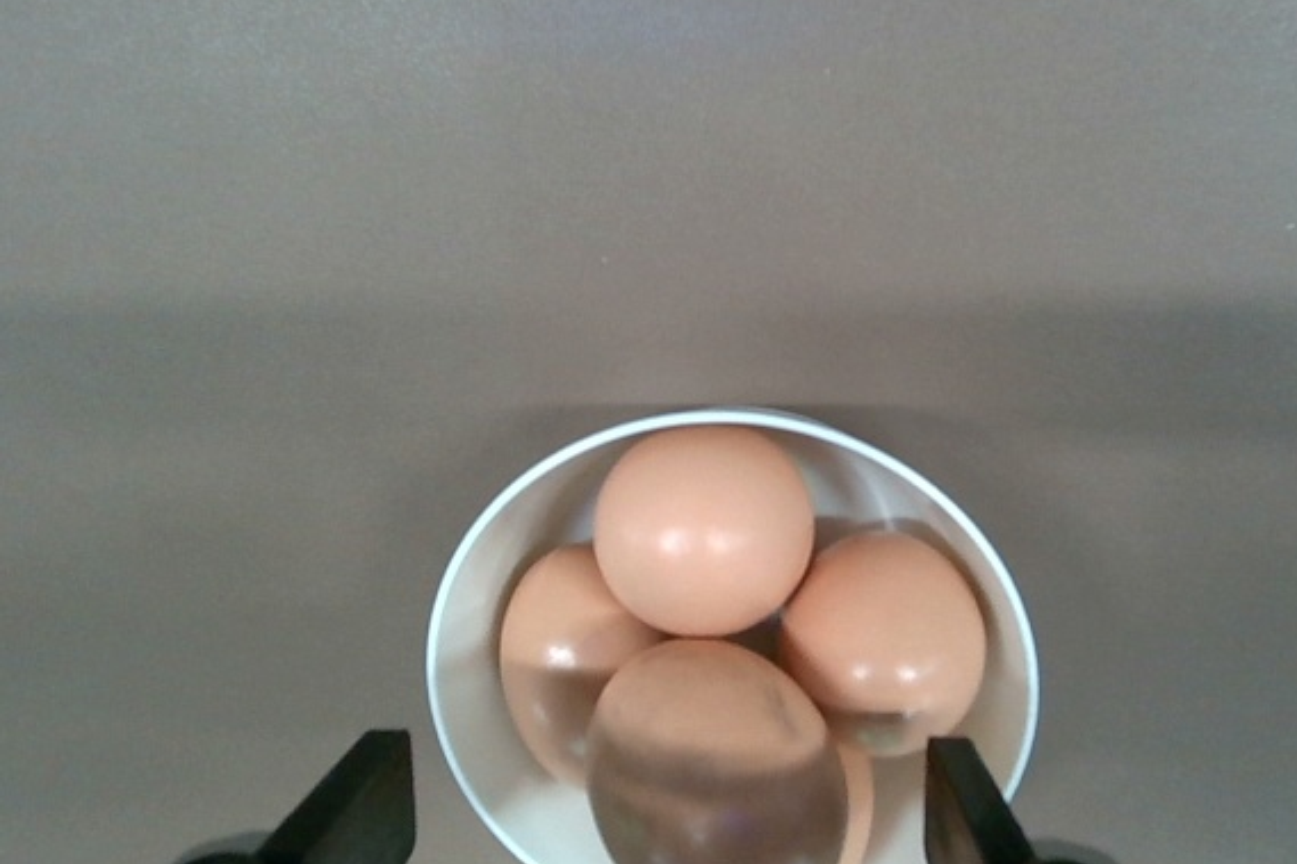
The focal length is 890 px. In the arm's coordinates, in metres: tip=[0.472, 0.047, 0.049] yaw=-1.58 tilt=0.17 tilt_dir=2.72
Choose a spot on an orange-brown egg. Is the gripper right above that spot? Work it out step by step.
Orange-brown egg: at (570, 634)
Going straight down, the gripper lands at: (677, 755)
Error right in the image ≈ -0.023 m
Error up in the image ≈ 0.014 m
Image right, in the arm's axes = (cos(yaw), sin(yaw)) = (cos(-1.58), sin(-1.58)) = (-0.009, -1.000)
Image up, in the arm's axes = (-sin(yaw), cos(yaw)) = (1.000, -0.009)
Move = error right * image right + error up * image up = -0.023 * (-0.009, -1.000) + 0.014 * (1.000, -0.009) = (0.014, 0.023) m
New position = tip + move = (0.472, 0.047) + (0.014, 0.023) = (0.486, 0.070) m
Distance to move = sqrt(0.014^2 + 0.023^2) = 0.027 m
Lined up (within 0.02 m)? 0.027 >= 0.02, so no
